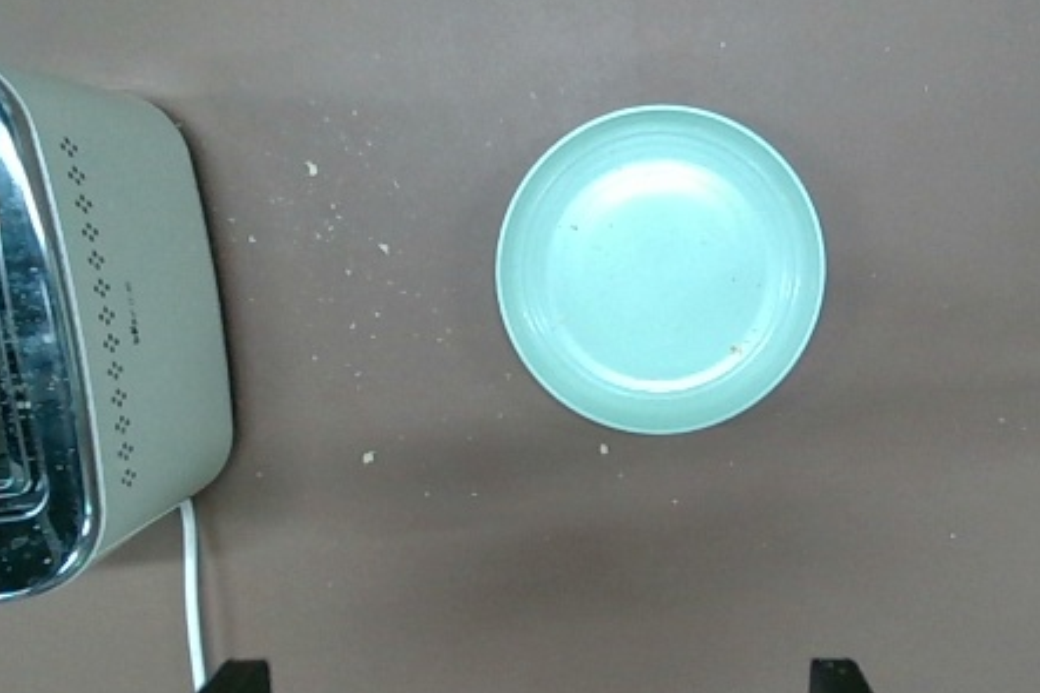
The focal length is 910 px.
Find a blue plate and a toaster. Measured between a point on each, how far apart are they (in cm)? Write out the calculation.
Blue plate: pixel (658, 264), depth ≈ 56.5 cm
Toaster: pixel (22, 212), depth ≈ 38.4 cm
Offset across the image ≈ 28.2 cm
Depth offset = 56.5 - 38.4 = 18.1 cm
Straight-line distance = √(offset across the image² + depth offset²) = √(28.2² + 18.1²) = 33.5 cm
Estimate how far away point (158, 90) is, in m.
0.553
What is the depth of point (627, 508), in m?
0.591
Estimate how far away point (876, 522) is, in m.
0.594
